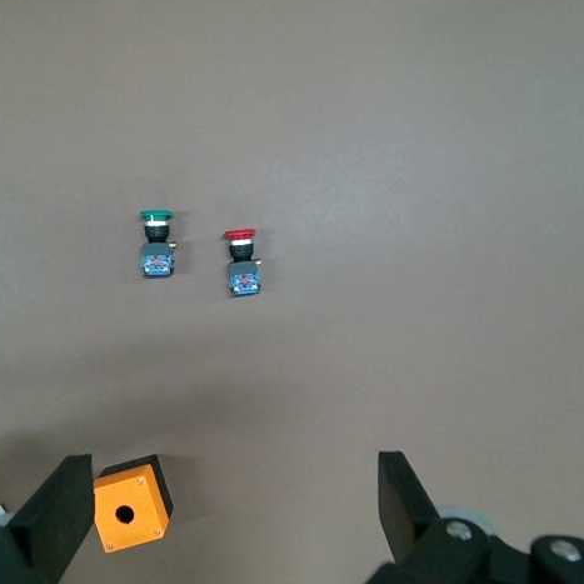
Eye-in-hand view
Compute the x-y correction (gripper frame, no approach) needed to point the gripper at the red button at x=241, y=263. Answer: left by 1.6 cm / up by 3.9 cm
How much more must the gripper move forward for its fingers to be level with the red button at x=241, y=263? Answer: 41.6 cm
